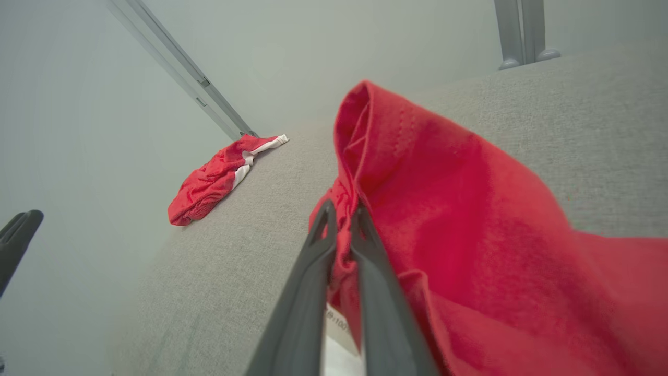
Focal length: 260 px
camera to point (x=106, y=169) distance pls
Give it in mm. Number only.
Answer:
747
camera to point (x=112, y=38) distance pls
Give it in mm. Number only.
Answer:
749
camera to point (x=217, y=322) distance pls
Give it in mm. Number only.
Answer:
255
camera to point (x=552, y=89) distance pls
Give it in mm. Number only.
Answer:
234
camera to point (x=72, y=165) distance pls
Give it in mm. Number only.
Answer:
690
camera to point (x=219, y=343) distance pls
Give it in mm. Number only.
Answer:
237
